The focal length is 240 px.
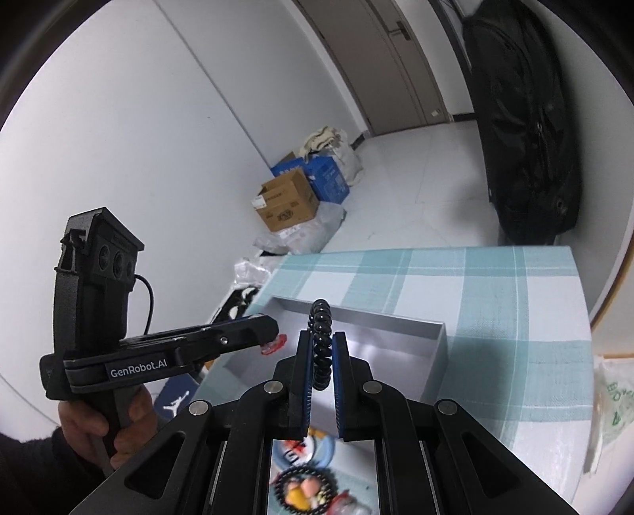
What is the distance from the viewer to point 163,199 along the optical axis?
2.752 feet

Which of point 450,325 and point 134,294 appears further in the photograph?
point 134,294

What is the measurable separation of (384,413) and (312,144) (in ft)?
4.78

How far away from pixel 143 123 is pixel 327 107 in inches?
60.08

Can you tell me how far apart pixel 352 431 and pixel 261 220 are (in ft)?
4.28

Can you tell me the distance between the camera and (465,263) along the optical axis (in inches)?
9.47

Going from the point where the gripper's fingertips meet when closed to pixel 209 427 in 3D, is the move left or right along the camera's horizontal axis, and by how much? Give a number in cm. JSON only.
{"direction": "left", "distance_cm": 3.5}

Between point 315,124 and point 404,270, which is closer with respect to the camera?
point 404,270

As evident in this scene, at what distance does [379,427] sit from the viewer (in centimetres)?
6.3

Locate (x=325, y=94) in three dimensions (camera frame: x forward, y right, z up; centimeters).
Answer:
(169.7, 1.9, 156.8)

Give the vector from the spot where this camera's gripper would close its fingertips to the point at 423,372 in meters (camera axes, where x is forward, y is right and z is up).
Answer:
(0.055, 0.085, -0.047)

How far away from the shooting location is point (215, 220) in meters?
1.05

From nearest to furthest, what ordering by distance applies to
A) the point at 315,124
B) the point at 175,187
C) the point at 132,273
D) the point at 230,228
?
the point at 132,273
the point at 175,187
the point at 230,228
the point at 315,124

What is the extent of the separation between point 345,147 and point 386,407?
5.203ft

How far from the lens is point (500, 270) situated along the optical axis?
0.686 feet

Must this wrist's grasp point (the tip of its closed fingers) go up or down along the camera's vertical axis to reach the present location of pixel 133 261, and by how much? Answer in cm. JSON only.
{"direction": "up", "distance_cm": 4.8}

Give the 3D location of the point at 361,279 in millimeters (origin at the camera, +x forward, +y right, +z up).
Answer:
(305, 48, -6)

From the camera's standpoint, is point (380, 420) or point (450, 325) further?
point (450, 325)

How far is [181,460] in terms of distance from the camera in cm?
4.1

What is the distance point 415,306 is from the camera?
239 mm

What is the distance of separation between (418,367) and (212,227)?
3.576 feet

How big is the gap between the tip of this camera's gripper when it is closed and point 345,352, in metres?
0.03

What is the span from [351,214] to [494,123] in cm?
105.6

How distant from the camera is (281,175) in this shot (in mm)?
1165

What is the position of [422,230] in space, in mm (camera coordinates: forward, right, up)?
(938, 411, 183)

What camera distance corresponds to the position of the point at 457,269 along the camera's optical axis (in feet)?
0.80

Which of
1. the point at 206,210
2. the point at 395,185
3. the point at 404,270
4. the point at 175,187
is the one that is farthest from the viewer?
the point at 395,185
